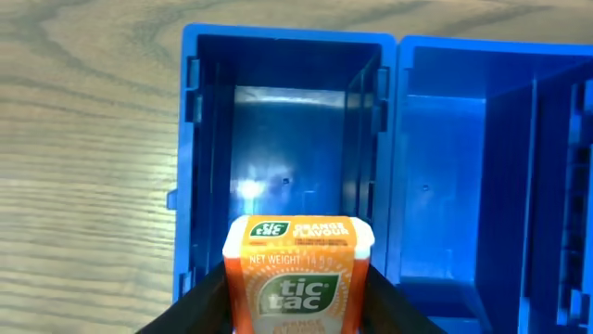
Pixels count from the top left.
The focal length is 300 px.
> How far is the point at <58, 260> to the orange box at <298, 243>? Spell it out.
twenty-three centimetres
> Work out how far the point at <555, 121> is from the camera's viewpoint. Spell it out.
fifteen centimetres
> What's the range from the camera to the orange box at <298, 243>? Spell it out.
eight centimetres
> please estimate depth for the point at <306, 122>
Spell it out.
twenty-one centimetres
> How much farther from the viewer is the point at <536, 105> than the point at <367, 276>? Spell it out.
eight centimetres
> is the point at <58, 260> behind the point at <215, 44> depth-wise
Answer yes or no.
yes
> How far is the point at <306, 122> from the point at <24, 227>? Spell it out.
twenty-two centimetres
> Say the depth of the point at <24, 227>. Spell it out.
twenty-two centimetres
